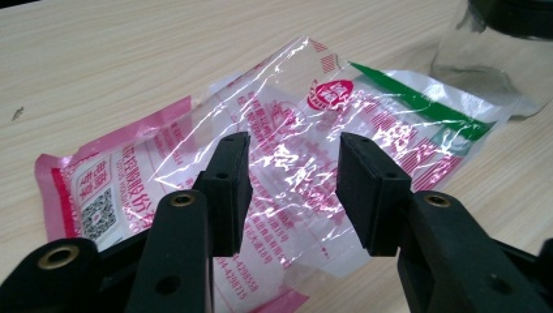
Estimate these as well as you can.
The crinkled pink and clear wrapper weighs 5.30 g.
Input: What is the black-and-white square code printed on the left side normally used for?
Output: Scanning to get information
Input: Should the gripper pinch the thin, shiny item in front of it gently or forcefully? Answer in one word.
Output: Gently
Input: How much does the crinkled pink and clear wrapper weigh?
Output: 5.30 g
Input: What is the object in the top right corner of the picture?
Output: It is a clear, see-through container with a black top, only partly in view.
Input: From where this photo was taken, how far away is pixel (111, 31) in mm?
Output: 300
Input: How far would I have to move to get from pixel (111, 31) to the crinkled plastic bag located at (313, 149) in a straight line in mm?
Output: 280
Input: Which of these two is further from the camera: pixel (334, 78), pixel (318, 254)?
Output: pixel (334, 78)
Input: Give the depth of the crinkled plastic bag located at (313, 149) relative to the camera. Use mm.
Output: 148
